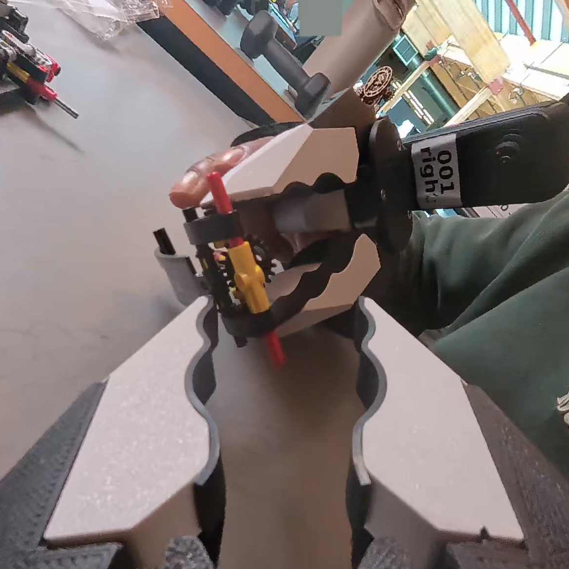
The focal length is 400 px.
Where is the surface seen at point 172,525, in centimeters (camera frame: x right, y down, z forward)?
(-1.9, 4.1, 6.2)

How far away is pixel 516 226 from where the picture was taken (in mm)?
397

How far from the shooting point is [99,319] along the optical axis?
0.197m

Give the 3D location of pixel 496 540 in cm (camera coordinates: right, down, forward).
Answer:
(3.3, 4.0, 5.6)

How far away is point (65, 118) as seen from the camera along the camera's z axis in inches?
12.00

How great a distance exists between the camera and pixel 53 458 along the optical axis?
2.77 inches

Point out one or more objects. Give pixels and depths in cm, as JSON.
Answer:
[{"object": "sub-assembly", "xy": [235, 273], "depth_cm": 13.6}]

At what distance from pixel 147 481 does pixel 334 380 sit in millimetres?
263

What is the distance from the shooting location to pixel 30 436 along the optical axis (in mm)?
137

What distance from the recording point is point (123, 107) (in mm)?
388

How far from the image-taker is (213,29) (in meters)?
0.614

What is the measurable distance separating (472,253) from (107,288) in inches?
13.78

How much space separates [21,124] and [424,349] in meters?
0.282

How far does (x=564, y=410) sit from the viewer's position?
23.4cm
